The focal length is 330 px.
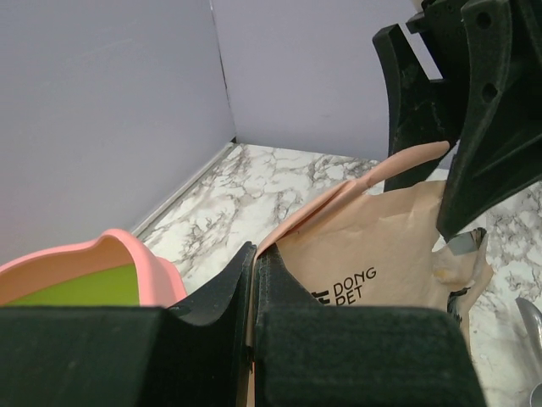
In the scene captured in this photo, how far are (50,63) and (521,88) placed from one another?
0.523m

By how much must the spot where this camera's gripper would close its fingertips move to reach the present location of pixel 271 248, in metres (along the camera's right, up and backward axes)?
(0.006, 0.002, 0.018)

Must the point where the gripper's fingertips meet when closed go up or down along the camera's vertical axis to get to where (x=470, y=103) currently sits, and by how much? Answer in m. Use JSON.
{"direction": "up", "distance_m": 0.072}

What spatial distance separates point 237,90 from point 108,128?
0.375m

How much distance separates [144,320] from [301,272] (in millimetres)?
129

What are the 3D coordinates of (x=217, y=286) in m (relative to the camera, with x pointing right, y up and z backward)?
(-0.016, -0.022, -0.093)

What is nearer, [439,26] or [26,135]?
[439,26]

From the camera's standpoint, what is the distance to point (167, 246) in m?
0.576

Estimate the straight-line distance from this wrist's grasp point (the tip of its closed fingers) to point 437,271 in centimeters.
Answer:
12.2

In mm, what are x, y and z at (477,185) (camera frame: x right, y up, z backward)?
(111, 12, -180)

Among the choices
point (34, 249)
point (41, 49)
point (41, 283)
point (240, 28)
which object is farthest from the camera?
point (240, 28)

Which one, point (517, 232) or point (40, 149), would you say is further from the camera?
point (517, 232)

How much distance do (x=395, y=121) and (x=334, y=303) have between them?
13.6 centimetres

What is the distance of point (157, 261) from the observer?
1.278 ft

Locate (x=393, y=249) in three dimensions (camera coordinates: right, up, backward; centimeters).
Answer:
(6.6, -2.3, -18.2)

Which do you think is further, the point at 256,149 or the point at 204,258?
the point at 256,149

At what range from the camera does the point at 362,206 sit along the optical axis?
173 millimetres

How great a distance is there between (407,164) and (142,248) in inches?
11.43

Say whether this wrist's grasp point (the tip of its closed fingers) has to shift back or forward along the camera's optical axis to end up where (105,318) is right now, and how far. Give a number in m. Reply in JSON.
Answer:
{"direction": "back", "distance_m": 0.116}

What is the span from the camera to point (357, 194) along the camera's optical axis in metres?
0.167

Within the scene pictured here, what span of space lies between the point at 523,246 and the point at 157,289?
20.60 inches

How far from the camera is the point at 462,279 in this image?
209 millimetres

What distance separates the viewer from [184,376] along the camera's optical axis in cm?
3.9

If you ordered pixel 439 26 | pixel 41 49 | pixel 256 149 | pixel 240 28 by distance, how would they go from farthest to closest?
1. pixel 256 149
2. pixel 240 28
3. pixel 41 49
4. pixel 439 26

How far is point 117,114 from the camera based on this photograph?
0.551m

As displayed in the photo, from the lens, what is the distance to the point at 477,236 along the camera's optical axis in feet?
0.655

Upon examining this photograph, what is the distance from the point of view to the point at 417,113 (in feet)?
0.743
